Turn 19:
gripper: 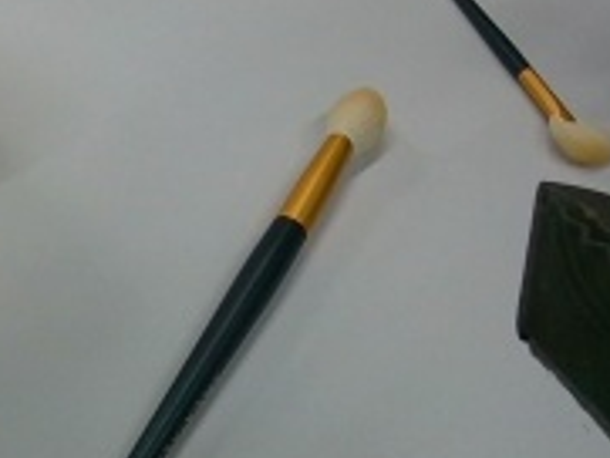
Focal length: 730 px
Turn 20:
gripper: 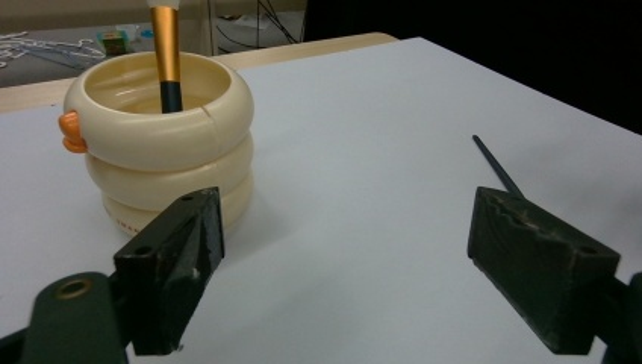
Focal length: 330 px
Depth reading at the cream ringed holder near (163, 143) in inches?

6.5 inches

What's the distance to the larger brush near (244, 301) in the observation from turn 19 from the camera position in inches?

8.5 inches

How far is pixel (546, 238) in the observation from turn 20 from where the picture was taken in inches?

2.7 inches

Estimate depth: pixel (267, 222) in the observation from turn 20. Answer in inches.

9.8 inches

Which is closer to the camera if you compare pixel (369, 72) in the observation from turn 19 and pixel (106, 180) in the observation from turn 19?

pixel (106, 180) in the observation from turn 19

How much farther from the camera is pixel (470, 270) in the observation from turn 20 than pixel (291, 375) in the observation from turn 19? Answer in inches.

1.3 inches

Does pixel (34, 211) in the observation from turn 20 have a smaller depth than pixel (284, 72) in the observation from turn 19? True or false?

true

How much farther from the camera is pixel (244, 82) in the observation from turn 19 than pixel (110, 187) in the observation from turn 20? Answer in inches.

4.9 inches

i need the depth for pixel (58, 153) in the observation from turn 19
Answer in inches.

10.2 inches

